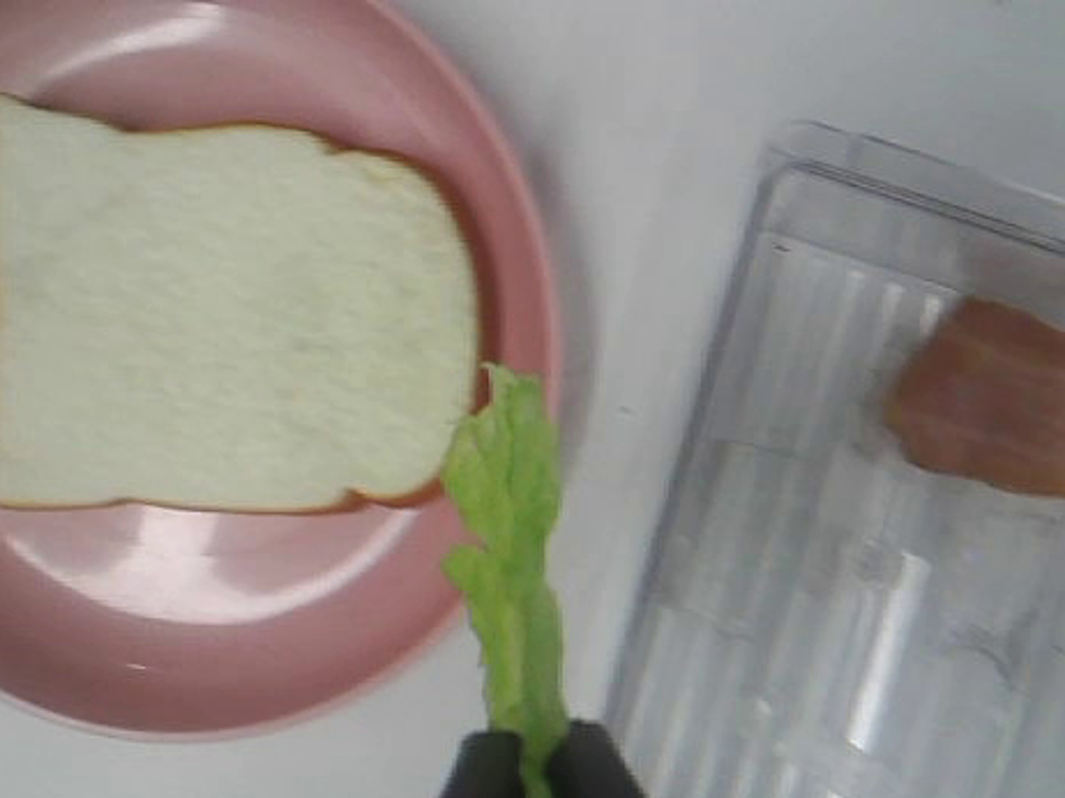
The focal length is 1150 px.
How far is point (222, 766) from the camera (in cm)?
33.4
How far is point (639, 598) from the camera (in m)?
0.329
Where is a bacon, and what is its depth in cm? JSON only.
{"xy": [1008, 402], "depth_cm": 31.6}
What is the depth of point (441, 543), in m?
0.317
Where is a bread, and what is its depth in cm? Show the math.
Position in the image: (233, 310)
Endpoints: (226, 508), (234, 125)
Apparent size = √((234 - 226)² + (508 - 125)²) = 383 px
Physical size ≈ 10.0 cm
Depth = focal length · physical size / apparent size = 1150 · 10.0 / 383 = 30.0 cm
